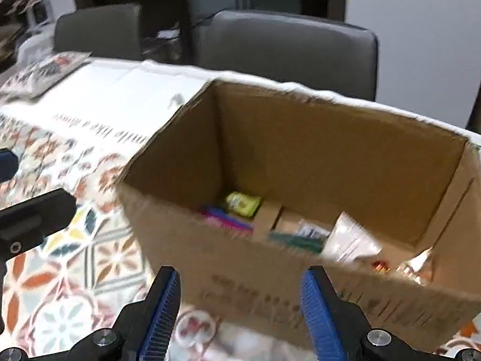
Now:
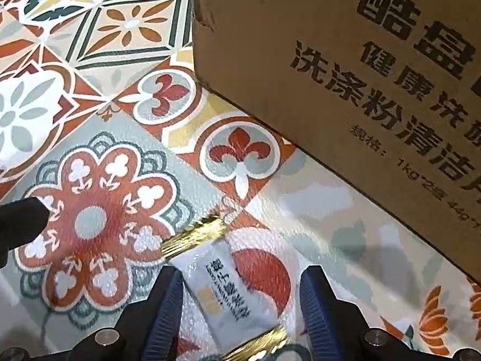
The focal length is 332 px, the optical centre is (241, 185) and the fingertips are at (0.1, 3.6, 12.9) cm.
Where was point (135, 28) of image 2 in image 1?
[120, 261]
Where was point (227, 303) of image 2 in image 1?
out of view
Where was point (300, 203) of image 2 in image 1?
[231, 347]
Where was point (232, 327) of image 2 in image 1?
out of view
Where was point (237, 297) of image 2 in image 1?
out of view
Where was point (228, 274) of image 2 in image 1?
out of view
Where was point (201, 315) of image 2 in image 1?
out of view
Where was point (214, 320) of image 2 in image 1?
out of view
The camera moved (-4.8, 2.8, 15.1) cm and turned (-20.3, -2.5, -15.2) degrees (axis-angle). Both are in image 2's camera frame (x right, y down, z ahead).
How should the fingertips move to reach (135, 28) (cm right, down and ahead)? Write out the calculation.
Same point in image 1: (120, 261)
Lens distortion: too large to triangulate
Depth by eye ≈ 18.9 cm
Right of the camera ≈ -6.8 cm
Down from the camera ≈ -10.0 cm
Offset = (right, down, depth) - fingertips = (-6.8, -10.0, 18.9) - (0.1, 3.6, 12.9) = (-6.9, -13.6, 6.0) cm
Would the fingertips close on that exact spot? no
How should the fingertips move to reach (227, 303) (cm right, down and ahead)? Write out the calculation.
Same point in image 1: out of view, so can't triangulate
Depth by eye ≈ 11.6 cm
Right of the camera ≈ -0.5 cm
Down from the camera ≈ 4.3 cm
Offset = (right, down, depth) - fingertips = (-0.5, 4.3, 11.6) - (0.1, 3.6, 12.9) = (-0.6, 0.7, -1.3) cm
Would the fingertips close on that exact spot? yes
